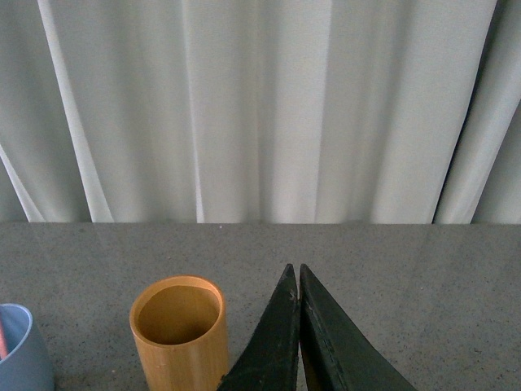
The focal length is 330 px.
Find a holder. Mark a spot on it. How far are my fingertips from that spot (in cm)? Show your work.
Where the fingertips would meet: at (286, 272), depth ≈ 10.0 cm
Holder: at (181, 332), depth ≈ 32.9 cm
Ahead = object depth − fingertip depth = 32.9 − 10.0 = 22.9 cm
Right of the fingertips ≈ -8.8 cm
Down from the fingertips ≈ 11.3 cm
Straight-line distance = √(ahead² + right² + down²) = √(22.9² + (-8.8)² + 11.3²) = 27.0 cm
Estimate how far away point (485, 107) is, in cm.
49.8
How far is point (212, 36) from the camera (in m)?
0.445
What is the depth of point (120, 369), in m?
0.363
